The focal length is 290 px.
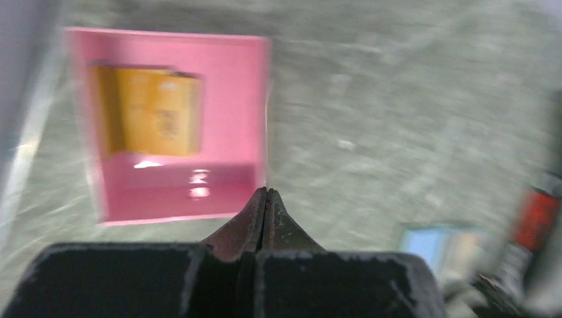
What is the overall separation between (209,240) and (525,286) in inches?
24.51

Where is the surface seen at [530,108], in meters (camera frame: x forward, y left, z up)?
(0.417, -0.370, 0.078)

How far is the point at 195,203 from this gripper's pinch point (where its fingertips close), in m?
0.194

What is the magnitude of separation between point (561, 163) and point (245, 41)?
535mm

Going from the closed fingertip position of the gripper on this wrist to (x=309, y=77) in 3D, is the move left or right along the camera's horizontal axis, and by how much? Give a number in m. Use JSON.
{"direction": "right", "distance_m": 0.040}

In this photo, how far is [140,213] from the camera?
0.285 meters

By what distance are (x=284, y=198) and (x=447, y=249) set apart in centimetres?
29.0

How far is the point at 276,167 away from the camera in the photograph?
0.359 meters

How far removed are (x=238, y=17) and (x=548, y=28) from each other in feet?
1.356

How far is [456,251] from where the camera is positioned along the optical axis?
46.9 cm

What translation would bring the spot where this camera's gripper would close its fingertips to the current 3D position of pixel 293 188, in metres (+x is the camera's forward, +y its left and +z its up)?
(0.225, -0.024, -0.019)

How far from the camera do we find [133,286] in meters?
0.031

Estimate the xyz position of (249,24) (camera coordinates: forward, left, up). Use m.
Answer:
(0.301, 0.032, 0.144)

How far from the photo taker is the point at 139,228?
13.57 inches

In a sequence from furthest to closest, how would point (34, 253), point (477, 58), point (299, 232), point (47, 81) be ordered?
point (477, 58)
point (34, 253)
point (47, 81)
point (299, 232)

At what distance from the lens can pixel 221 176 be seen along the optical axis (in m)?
0.343

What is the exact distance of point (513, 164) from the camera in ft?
1.460

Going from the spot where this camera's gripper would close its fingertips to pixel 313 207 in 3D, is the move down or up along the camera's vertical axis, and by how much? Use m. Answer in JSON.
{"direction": "down", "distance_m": 0.046}

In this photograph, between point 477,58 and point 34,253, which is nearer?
point 34,253

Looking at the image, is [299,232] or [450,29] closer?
[299,232]

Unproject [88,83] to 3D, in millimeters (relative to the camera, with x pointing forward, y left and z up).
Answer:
(252, 171, 69)

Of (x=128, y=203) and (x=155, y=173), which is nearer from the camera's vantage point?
(x=128, y=203)

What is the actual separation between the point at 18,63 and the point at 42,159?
0.095 m

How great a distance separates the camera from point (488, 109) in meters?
0.402

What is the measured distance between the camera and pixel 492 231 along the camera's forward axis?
19.03 inches

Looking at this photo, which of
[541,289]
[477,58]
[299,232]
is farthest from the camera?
[541,289]

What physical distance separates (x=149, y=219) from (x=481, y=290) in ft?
1.855
